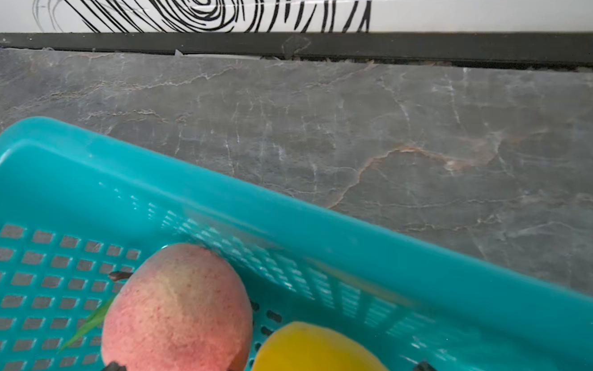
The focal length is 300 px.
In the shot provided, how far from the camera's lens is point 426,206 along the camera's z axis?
0.588ft

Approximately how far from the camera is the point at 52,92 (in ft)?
0.941

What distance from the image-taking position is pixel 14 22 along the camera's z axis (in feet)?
1.141

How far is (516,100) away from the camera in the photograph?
0.608ft

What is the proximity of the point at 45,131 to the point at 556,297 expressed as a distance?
0.585 ft

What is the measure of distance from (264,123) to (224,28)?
0.120 metres

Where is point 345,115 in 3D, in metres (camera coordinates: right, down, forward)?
(0.032, -0.044, 0.206)

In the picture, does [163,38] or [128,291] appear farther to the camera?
[163,38]

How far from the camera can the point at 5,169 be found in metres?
0.126

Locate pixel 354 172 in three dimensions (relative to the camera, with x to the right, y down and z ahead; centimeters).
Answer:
(3.6, -0.8, 19.4)

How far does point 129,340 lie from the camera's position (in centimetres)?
12.0

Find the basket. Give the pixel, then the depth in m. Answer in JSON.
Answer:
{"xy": [174, 187], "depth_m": 0.098}

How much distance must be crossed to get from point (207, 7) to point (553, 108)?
0.261 meters

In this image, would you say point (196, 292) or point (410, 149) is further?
point (410, 149)

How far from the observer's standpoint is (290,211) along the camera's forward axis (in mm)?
87

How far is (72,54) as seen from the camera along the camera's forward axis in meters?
0.295

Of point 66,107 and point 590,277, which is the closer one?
point 590,277

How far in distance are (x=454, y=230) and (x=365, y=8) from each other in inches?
6.32
